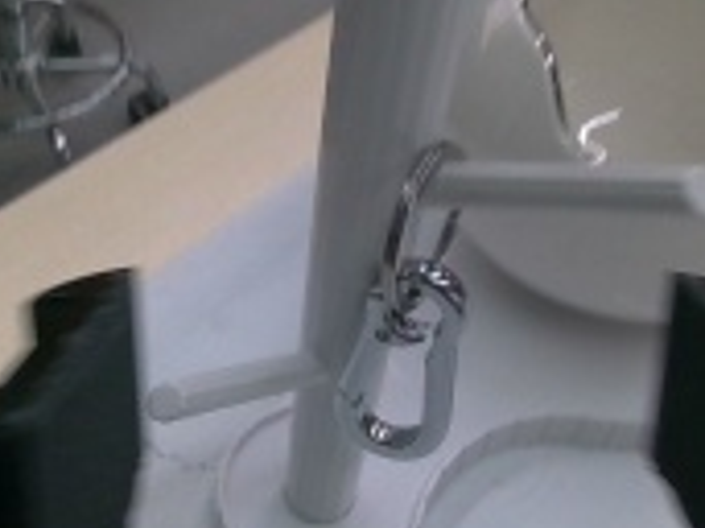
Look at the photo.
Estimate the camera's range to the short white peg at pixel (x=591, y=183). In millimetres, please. Maybe 127 mm.
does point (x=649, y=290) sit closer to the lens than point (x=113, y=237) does Yep
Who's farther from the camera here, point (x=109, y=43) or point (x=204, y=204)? My answer is point (x=109, y=43).
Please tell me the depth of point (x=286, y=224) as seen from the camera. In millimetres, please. It's 334 mm away.
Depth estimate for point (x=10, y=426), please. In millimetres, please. Roughly 71 mm.
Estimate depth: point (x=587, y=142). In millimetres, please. The camera is 338 mm from point (x=587, y=142).
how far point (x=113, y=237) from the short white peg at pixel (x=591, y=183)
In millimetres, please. Somewhere around 254 mm.
